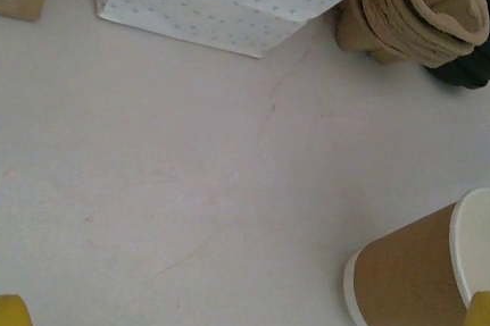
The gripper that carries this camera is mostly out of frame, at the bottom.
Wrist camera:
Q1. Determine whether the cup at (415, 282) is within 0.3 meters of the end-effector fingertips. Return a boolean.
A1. true

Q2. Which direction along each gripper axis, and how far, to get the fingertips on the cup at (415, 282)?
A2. right by 0.087 meters, down by 0.086 meters, forward by 0.106 meters

